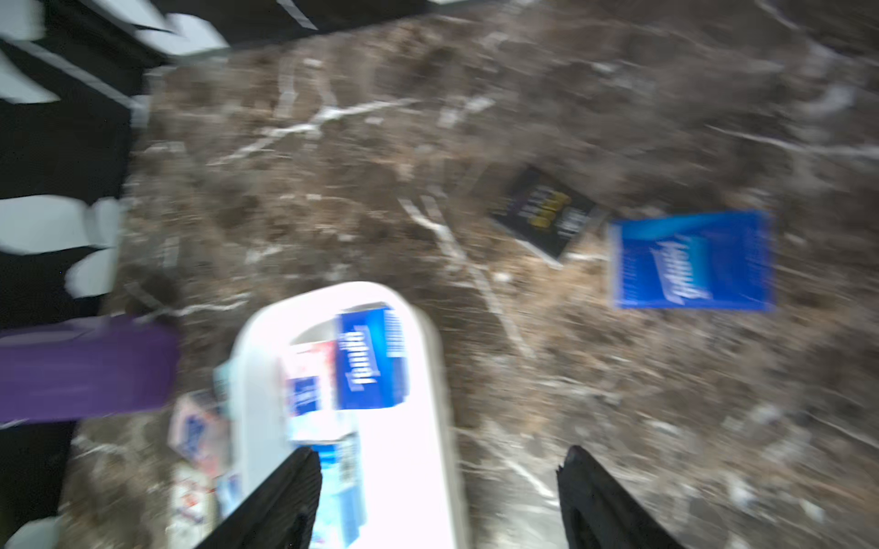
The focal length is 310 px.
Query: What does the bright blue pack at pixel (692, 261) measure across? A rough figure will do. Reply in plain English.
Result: 51 millimetres or so.
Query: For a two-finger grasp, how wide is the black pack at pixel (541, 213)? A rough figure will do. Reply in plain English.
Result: Probably around 56 millimetres.
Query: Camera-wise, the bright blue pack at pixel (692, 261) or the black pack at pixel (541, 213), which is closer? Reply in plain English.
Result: Pretty sure it's the bright blue pack.
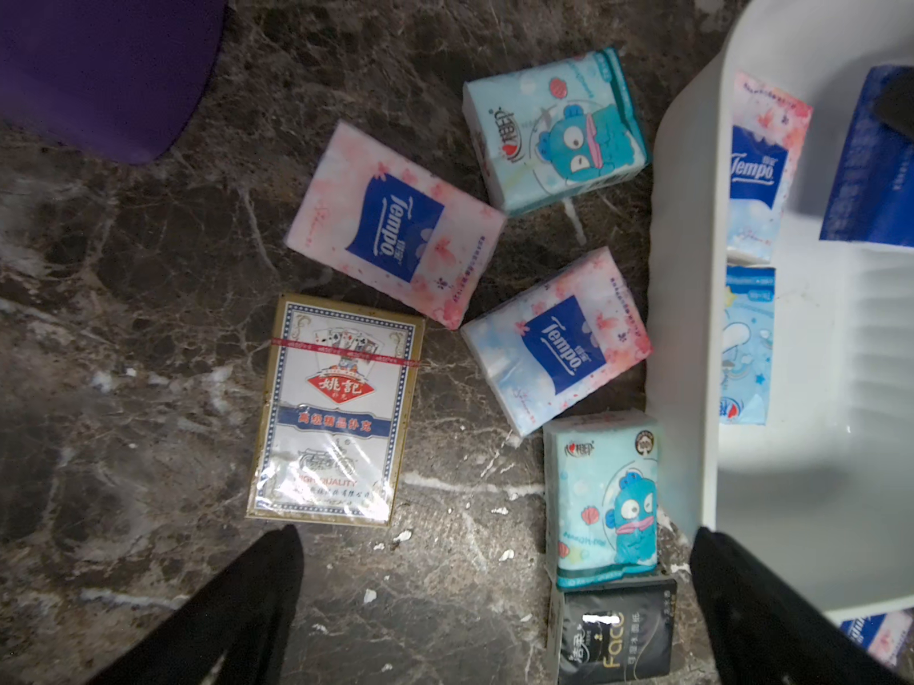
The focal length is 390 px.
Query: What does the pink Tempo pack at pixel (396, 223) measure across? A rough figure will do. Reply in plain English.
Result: 48 millimetres or so.
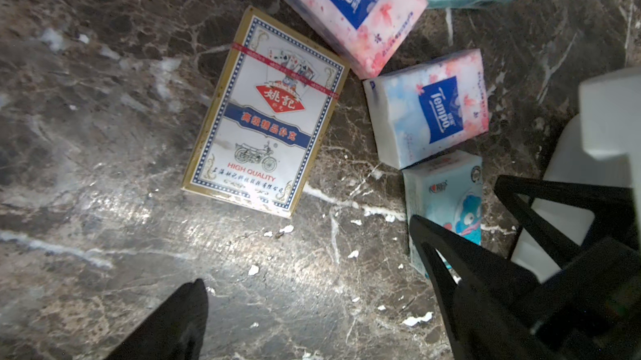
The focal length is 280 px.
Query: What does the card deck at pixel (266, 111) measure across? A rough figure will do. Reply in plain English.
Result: 56 millimetres or so.
